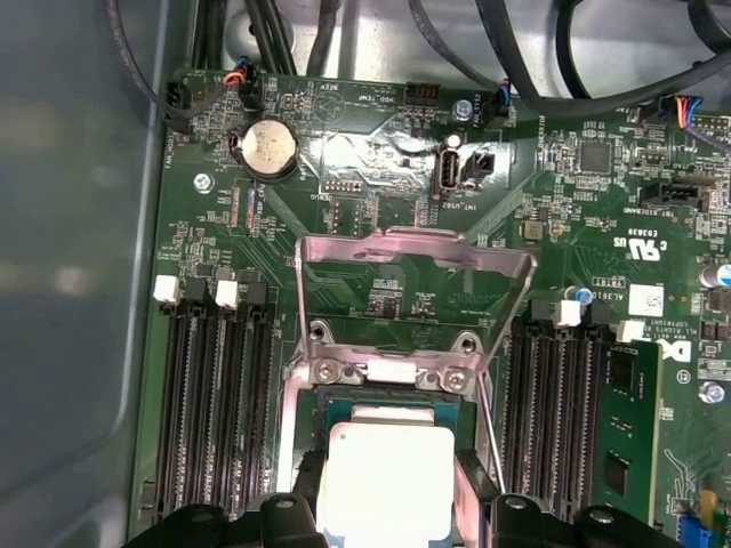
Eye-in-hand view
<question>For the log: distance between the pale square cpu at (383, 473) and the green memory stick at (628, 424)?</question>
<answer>Approximately 3.2in.</answer>
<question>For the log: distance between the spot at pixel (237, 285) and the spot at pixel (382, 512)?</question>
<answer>Approximately 3.5in.</answer>
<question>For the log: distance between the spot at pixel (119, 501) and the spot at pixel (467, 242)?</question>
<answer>Approximately 6.2in.</answer>
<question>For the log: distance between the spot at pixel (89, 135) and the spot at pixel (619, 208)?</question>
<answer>Approximately 7.1in.</answer>
